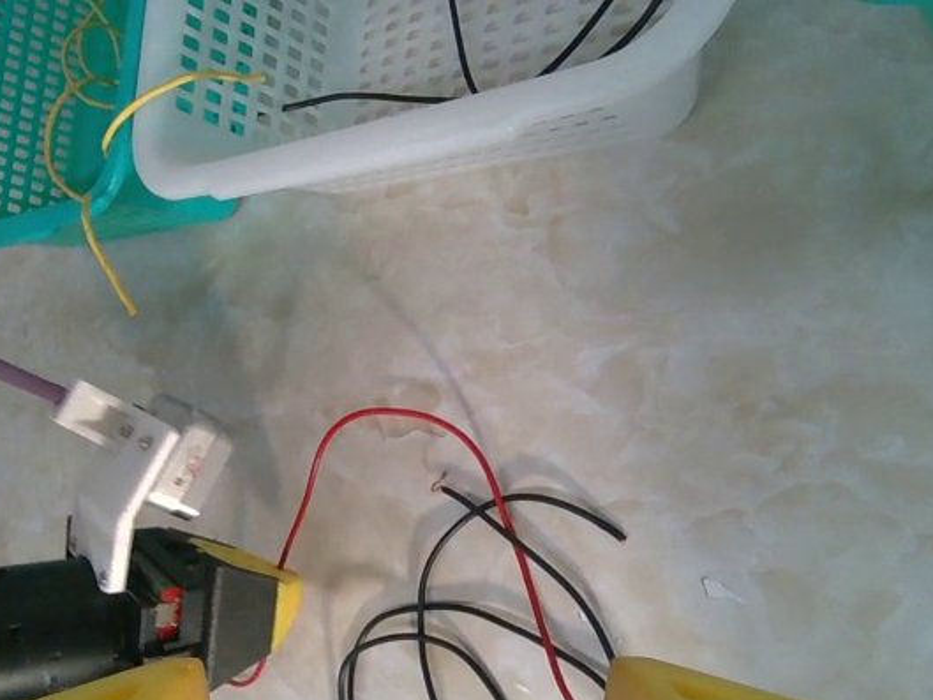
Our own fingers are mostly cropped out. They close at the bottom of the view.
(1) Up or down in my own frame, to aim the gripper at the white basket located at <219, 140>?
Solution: up
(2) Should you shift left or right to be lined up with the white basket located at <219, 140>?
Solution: left
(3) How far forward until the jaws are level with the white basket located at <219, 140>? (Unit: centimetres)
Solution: 30.0
